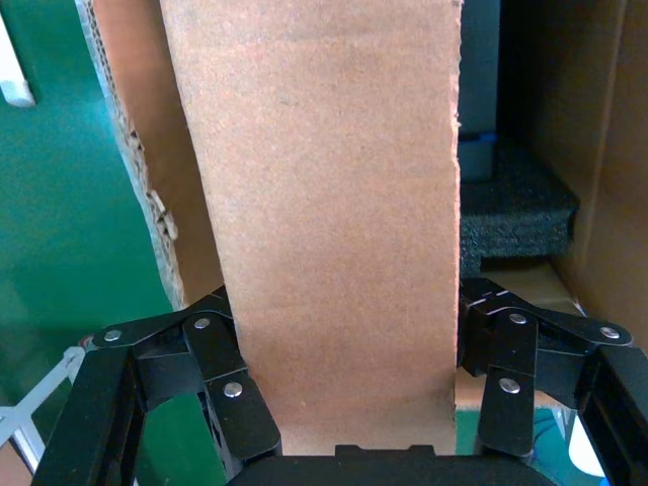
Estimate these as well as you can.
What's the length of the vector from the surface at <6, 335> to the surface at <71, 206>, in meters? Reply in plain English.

Straight line: 0.503 metres.

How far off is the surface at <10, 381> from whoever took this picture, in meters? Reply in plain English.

Estimated at 1.229 metres.

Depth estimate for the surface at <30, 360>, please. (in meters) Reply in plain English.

The surface at <30, 360> sits about 1.171 metres away.

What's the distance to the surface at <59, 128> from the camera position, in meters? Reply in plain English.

Depth: 0.795 metres.

